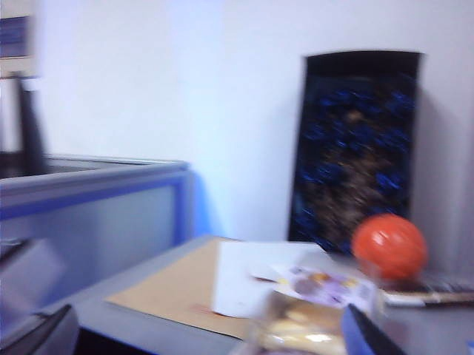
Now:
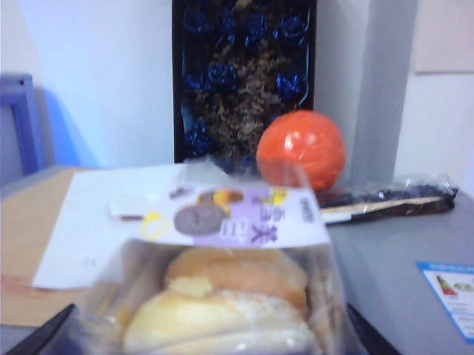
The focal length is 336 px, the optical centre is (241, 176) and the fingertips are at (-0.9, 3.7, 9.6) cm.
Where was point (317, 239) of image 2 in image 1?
[364, 309]
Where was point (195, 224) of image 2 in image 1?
[304, 289]
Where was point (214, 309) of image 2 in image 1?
[303, 327]
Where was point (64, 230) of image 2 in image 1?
[223, 281]
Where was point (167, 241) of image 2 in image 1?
[290, 295]
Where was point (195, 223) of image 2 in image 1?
[304, 289]
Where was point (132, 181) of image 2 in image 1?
[260, 253]
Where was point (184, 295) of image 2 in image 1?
[294, 320]
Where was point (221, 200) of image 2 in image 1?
[318, 279]
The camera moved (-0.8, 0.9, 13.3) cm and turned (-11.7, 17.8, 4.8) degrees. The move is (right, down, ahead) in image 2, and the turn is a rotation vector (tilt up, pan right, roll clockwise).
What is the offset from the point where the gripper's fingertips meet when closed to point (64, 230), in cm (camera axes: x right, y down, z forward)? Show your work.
In image 1: (223, 281)
Lens distortion: small
With the camera's turn undone = (223, 281) rotated by (11.7, -17.8, -4.8) degrees = (122, 219)
Shift in x = 122 − 64 = 58 px
Pixels from centre = 122 − 241 = -119 px
Depth = (focal length × move right − pixels from centre × move ahead) ÷ shift = (336 × (-0.8) − (-119) × 13.3) ÷ 58 = (-268.8 − (-1582.7)) ÷ 58 = 1313.9 ÷ 58 = 22.7 cm
Right of the camera = (x − centre x) × depth ÷ focal length = (64 − 241) × 22.7 ÷ 336 = -12.0 cm
Down from the camera = (y − centre y) × depth ÷ focal length = (230 − 176) × 22.7 ÷ 336 = 3.6 cm
Offset = (right, down, depth) − fingertips = (-12.0, 3.6, 22.7) − (-0.9, 3.7, 9.6) = (-11.1, -0.1, 13.1) cm
Between the fingers? no
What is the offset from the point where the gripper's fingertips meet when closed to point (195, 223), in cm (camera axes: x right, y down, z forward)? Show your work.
In image 1: (304, 289)
Lens distortion: small
With the camera's turn undone = (304, 289) rotated by (11.7, -17.8, -4.8) degrees = (204, 214)
Shift in x = 204 − 195 = 9 px, too small to triangulate
Depth ≈ 10.9 cm
Right of the camera = (x − centre x) × depth ÷ focal length = (195 − 241) × 10.9 ÷ 336 = -1.5 cm
Down from the camera = (y − centre y) × depth ÷ focal length = (223 − 176) × 10.9 ÷ 336 = 1.5 cm
Offset = (right, down, depth) − fingertips = (-1.5, 1.5, 10.9) − (-0.9, 3.7, 9.6) = (-0.6, -2.2, 1.3) cm
Between the fingers? no
